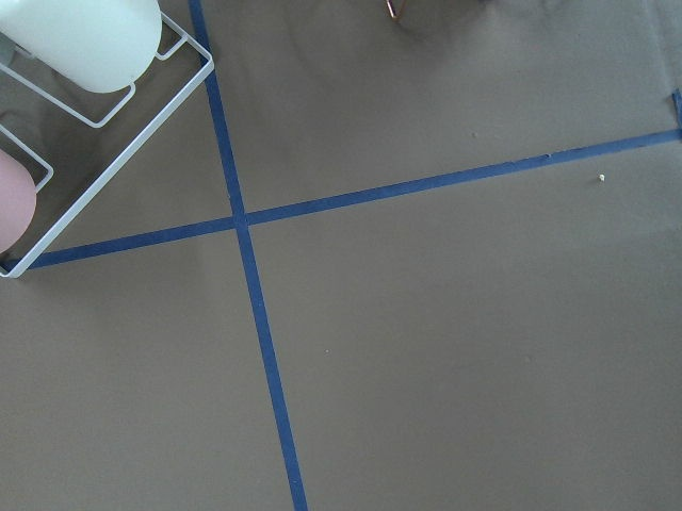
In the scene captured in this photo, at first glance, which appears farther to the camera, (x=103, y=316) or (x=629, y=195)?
(x=629, y=195)

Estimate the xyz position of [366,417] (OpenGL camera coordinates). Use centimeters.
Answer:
(1.9, -12.6, -39.2)

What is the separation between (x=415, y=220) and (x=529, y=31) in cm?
20.0

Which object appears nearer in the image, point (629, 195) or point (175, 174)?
point (175, 174)

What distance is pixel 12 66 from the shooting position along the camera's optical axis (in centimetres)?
38.3

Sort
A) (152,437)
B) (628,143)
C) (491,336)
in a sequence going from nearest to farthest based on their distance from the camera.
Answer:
(152,437) → (491,336) → (628,143)

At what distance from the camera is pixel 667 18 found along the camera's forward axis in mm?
452

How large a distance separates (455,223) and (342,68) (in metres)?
0.160

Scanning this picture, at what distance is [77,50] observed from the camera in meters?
0.276

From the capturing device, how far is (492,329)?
0.410 m

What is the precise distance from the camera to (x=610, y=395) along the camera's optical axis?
416mm

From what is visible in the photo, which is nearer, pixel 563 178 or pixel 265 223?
pixel 265 223

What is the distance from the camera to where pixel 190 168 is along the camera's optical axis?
393mm

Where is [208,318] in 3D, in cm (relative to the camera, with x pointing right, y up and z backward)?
(-10.3, -4.7, -38.5)

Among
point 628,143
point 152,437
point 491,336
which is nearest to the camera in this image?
point 152,437

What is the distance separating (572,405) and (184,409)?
313 millimetres

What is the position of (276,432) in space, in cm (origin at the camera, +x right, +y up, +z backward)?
(-5.0, -13.5, -38.4)

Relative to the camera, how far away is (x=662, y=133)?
442mm

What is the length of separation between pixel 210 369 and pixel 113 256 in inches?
4.53

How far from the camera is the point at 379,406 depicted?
394mm

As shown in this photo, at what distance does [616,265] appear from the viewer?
16.79 inches

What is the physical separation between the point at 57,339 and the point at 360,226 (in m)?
0.247

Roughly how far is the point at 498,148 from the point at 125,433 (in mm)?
376
